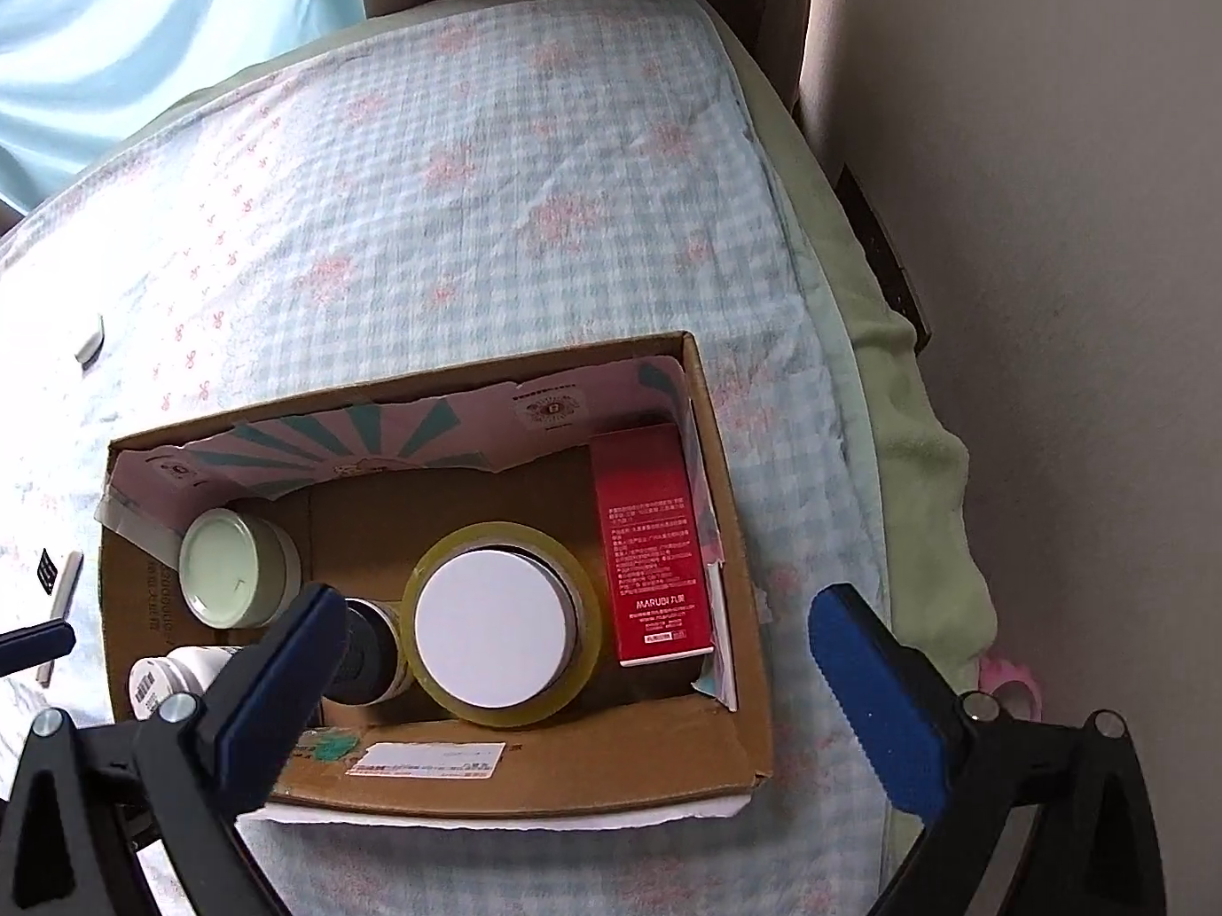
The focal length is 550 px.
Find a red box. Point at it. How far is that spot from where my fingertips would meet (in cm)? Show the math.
Where the fingertips would meet: pixel (579, 586), depth ≈ 12.9 cm
Red box: pixel (641, 479), depth ≈ 24.2 cm
Forward = object depth − fingertip depth = 24.2 − 12.9 = 11.3 cm
Right of the fingertips ≈ 2.9 cm
Down from the fingertips ≈ -1.8 cm
Distance = √(forward² + right² + down²) = √(11.3² + 2.9² + (-1.8)²) = 11.8 cm
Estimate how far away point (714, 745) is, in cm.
17.8
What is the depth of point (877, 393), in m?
0.289
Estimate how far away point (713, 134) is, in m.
0.355
